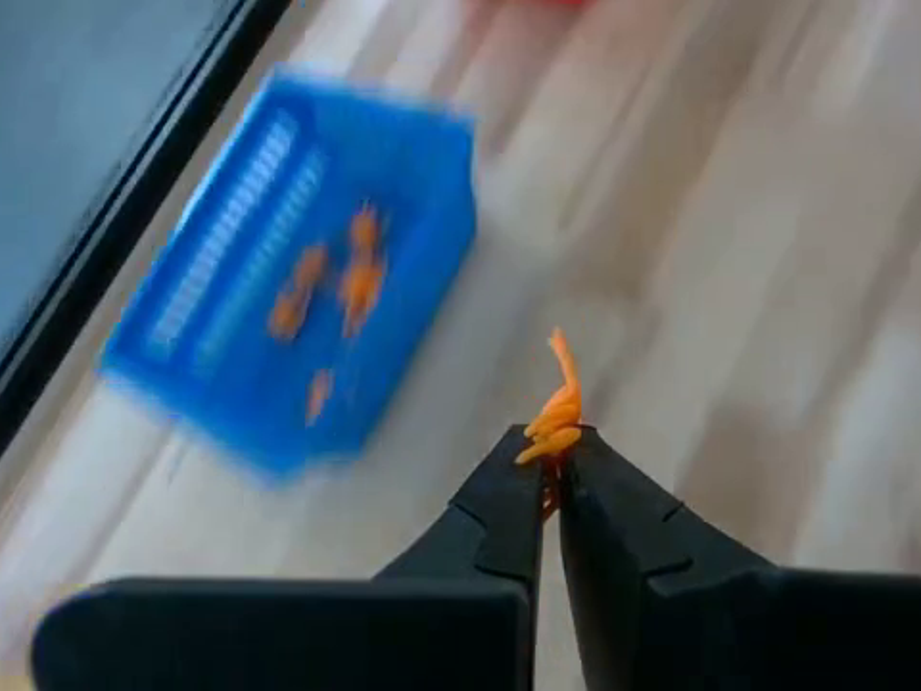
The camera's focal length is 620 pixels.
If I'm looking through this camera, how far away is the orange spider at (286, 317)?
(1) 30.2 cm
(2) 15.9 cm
1
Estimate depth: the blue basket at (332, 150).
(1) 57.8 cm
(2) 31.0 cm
2
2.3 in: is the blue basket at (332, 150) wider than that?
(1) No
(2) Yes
2
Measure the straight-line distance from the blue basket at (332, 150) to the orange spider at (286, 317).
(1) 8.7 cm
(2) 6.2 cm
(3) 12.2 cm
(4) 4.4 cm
1
